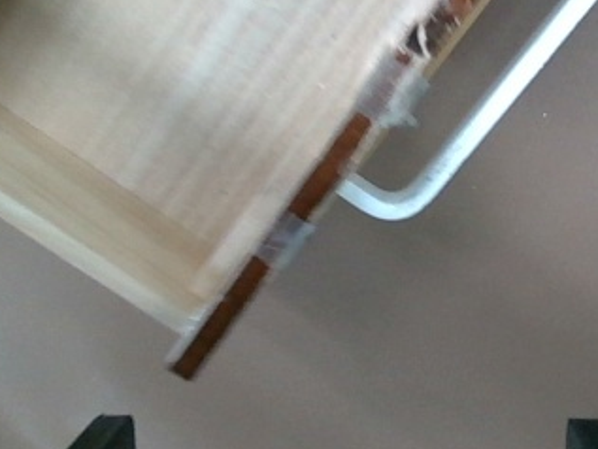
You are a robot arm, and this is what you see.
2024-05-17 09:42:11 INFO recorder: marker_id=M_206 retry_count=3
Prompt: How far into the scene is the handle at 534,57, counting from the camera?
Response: Looks like 25 centimeters.

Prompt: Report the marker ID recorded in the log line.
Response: The marker ID is M_206.

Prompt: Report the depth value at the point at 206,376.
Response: It's roughly 50 centimeters from the lens.

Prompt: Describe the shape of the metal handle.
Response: It is a long straight bar with a rounded bend at the end where it meets the drawer front.

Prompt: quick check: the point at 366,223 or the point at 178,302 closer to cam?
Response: Looks like the point at 178,302.

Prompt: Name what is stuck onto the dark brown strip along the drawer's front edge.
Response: pieces of clear tape

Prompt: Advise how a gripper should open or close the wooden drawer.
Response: Grip the metal bar firmly and move it slowly in line with the drawer's travel.

